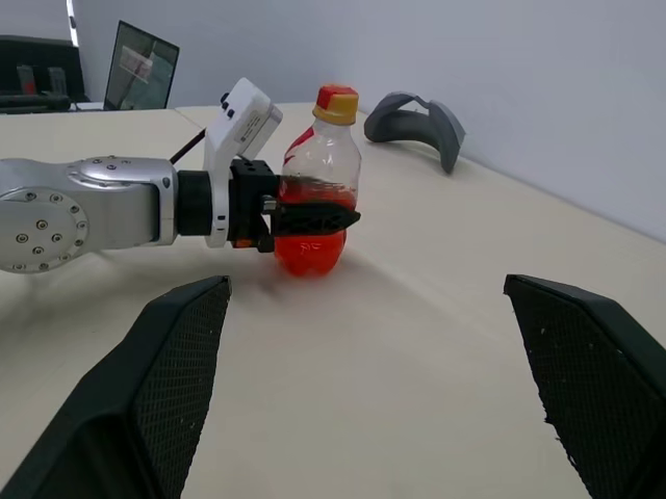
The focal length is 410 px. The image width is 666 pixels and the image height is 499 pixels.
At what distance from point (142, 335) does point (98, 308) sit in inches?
10.41

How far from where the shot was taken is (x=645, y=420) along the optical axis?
0.198 ft

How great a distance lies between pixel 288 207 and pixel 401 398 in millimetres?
155

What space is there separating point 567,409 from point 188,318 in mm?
74

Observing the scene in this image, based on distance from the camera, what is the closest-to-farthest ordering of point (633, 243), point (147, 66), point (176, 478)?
point (176, 478)
point (633, 243)
point (147, 66)

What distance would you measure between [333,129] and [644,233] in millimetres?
527

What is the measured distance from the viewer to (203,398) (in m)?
0.08

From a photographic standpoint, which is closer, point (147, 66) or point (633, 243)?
point (633, 243)

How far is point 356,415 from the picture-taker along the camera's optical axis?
25.5 cm

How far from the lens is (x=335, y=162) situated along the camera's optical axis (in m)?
0.31

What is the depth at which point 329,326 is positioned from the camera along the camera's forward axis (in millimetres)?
315

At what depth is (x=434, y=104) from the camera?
2.077 ft

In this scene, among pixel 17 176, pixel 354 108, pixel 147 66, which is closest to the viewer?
pixel 17 176

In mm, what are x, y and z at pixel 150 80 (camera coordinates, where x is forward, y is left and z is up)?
(890, 385, 373)

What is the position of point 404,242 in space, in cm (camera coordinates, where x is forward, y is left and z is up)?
(44.4, -8.4, 0.9)

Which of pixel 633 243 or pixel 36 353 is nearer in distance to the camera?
pixel 36 353

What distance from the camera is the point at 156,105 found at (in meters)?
0.88

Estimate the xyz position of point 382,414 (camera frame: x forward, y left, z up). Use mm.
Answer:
(259, -35, -104)

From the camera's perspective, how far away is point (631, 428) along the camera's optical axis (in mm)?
63

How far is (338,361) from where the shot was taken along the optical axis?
289 mm

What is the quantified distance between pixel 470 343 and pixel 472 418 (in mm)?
72

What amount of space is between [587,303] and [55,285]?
1.123 feet
